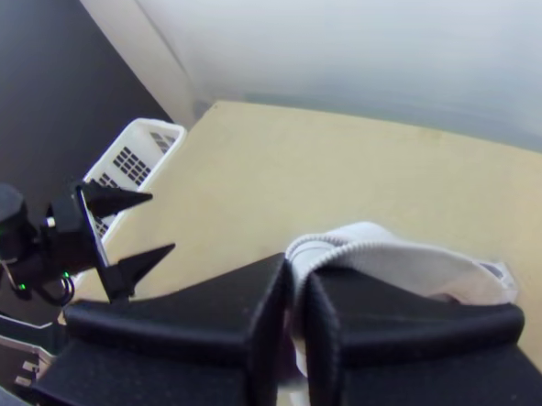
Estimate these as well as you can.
**Question:** From the camera, how far is the spot at pixel [248, 27]? No need to be exact.
**Answer:** Approx. 28 inches

**Question:** For my depth test, please say which of the spot at pixel [264, 60] and the spot at pixel [393, 7] is the farther object.
**Answer:** The spot at pixel [264, 60]

**Question:** how far away is the spot at pixel [71, 30] from the spot at pixel [248, 27]
No need to be exact.
**Answer:** Approx. 44 inches

**Question:** Tell me the distance between the camera and the spot at pixel [71, 30]. No need to be exact.
**Answer:** Approx. 45 inches

